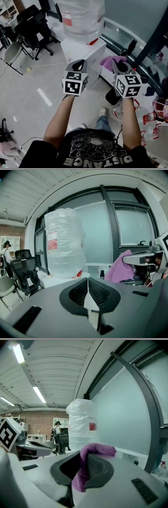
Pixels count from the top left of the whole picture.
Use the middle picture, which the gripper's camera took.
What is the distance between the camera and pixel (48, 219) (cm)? 21.8 cm
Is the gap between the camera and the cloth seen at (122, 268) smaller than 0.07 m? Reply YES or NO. NO
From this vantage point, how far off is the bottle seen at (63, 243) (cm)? 24.4 cm
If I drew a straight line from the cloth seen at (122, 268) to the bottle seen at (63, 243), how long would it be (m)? 0.274 m
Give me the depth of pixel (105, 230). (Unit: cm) 72.1 cm
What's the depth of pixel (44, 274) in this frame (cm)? 128.9 cm
